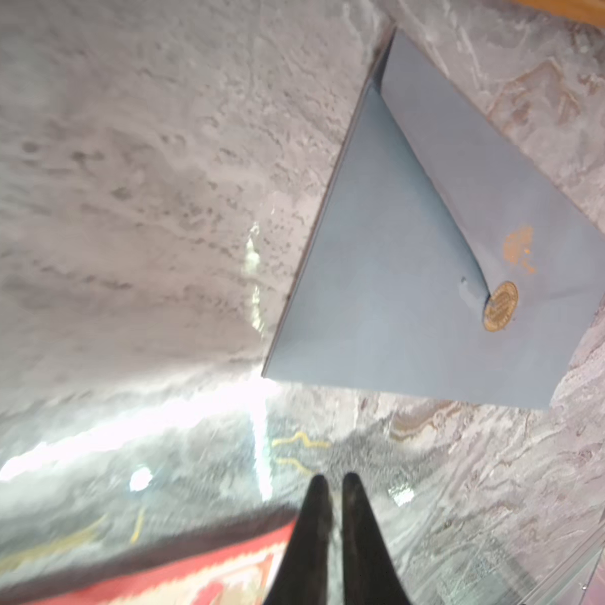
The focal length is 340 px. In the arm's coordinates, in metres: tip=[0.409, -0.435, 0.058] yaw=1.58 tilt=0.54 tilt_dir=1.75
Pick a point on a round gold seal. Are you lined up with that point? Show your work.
Round gold seal: pixel (499, 307)
Spot straight below the gripper: (283, 406)
Error right in the picture ≈ 0.116 m
Error up in the picture ≈ 0.013 m
Picture right, in the arm's axes = (cos(yaw), sin(yaw)) = (cos(1.58), sin(1.58)) = (-0.009, 1.000)
Picture up, in the arm's axes = (-sin(yaw), cos(yaw)) = (-1.000, -0.009)
Move = error right × picture right + error up × picture up = 0.116 × (-0.009, 1.000) + 0.013 × (-1.000, -0.009) = (-0.014, 0.116) m
Target = tip + move = (0.409, -0.435) + (-0.014, 0.116) = (0.395, -0.319) m
Length of the move = √((-0.014)² + 0.116²) = 0.117 m
Lined up (within 0.02 m)? 0.117 ≥ 0.02, so no
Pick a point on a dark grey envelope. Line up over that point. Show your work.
Dark grey envelope: pixel (446, 219)
Spot straight below the gripper: (283, 406)
Error right in the picture ≈ 0.073 m
Error up in the picture ≈ 0.058 m
Picture right, in the arm's axes = (cos(yaw), sin(yaw)) = (cos(1.58), sin(1.58)) = (-0.009, 1.000)
Picture up, in the arm's axes = (-sin(yaw), cos(yaw)) = (-1.000, -0.009)
Move = error right × picture right + error up × picture up = 0.073 × (-0.009, 1.000) + 0.058 × (-1.000, -0.009) = (-0.059, 0.072) m
Target = tip + move = (0.409, -0.435) + (-0.059, 0.072) = (0.350, -0.363) m
Length of the move = √((-0.059)² + 0.072²) = 0.093 m
Lined up already (within 0.02 m)? 0.093 ≥ 0.02, so no
